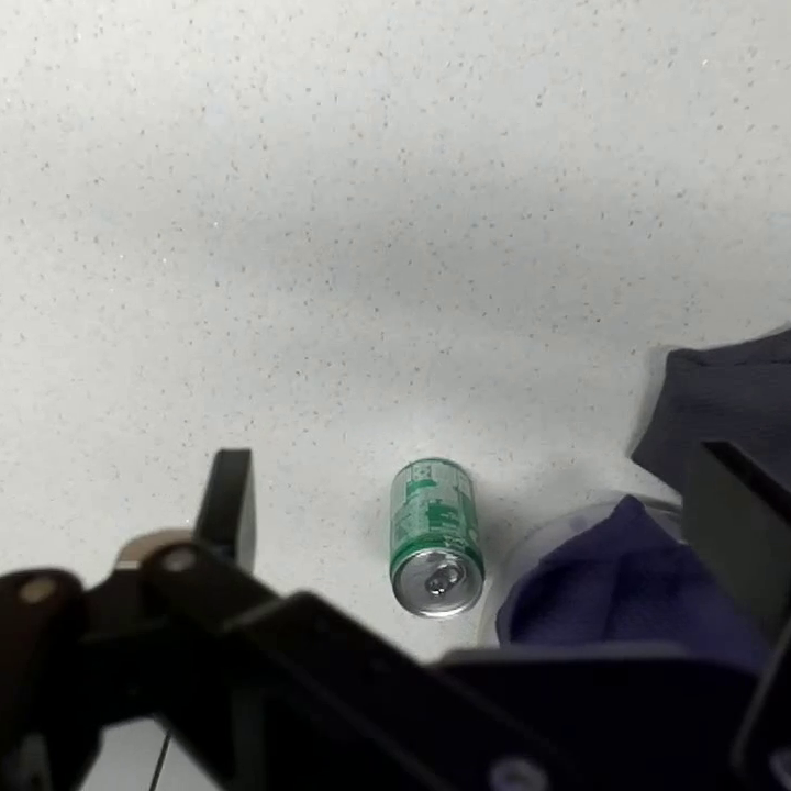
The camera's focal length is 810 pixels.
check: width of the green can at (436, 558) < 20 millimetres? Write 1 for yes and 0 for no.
0

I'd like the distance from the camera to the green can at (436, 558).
470 millimetres

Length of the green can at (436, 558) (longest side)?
105 millimetres

